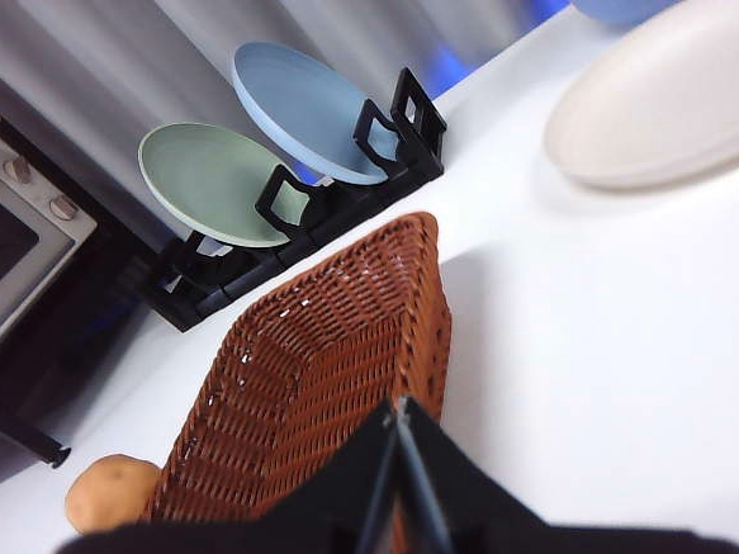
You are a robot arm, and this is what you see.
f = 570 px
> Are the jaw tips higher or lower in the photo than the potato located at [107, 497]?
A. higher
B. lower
A
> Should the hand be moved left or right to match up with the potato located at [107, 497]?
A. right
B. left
B
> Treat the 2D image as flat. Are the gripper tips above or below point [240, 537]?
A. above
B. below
A
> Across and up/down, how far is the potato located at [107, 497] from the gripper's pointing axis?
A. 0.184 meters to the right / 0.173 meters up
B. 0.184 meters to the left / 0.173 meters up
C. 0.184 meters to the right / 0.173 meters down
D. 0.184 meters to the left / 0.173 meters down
D
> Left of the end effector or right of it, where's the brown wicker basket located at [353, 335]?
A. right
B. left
B
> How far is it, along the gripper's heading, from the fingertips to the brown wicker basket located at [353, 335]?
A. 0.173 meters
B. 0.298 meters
B
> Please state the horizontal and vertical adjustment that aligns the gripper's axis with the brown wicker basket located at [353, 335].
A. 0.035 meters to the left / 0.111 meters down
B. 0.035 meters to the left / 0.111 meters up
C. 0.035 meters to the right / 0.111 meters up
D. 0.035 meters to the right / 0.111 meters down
A
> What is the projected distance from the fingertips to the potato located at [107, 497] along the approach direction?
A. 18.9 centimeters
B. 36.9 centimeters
A
